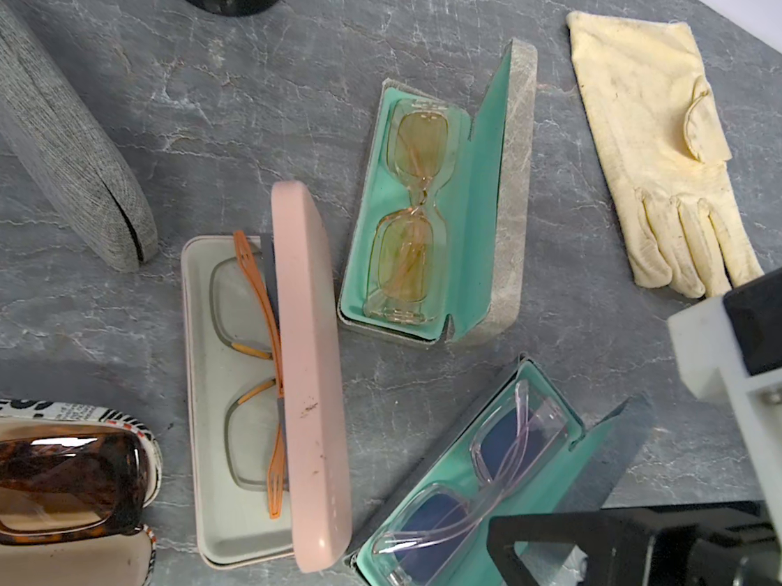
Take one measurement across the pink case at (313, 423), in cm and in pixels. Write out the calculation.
Actual span ≈ 15.7 cm
Edge pixels: (292, 181), (326, 568)
Apparent span = √((326 - 292)² + (568 - 181)²) = 388 px
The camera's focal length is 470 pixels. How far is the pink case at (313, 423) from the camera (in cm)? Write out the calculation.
Depth = focal length · actual span / apparent span = 470 · 15.7 / 388 = 19.0 cm
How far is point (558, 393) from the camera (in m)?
0.306
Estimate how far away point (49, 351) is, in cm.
24.2
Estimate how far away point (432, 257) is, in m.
0.285
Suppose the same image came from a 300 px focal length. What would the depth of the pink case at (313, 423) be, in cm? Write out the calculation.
Depth = focal length · actual span / apparent span = 300 · 15.7 / 388 = 12.1 cm
